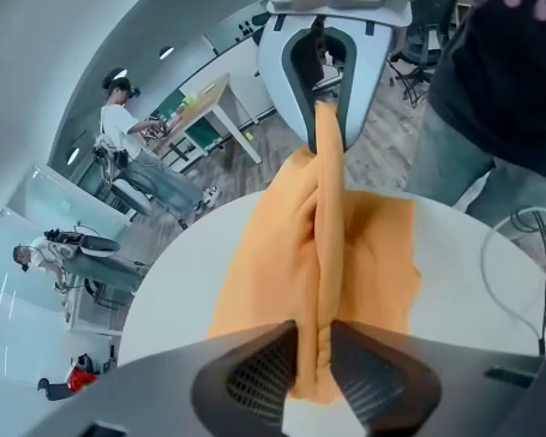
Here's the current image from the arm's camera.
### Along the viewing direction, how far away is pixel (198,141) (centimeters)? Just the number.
246.8

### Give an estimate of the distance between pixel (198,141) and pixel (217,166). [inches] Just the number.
23.9

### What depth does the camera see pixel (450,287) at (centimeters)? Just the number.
12.7

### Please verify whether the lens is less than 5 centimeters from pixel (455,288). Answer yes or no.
no

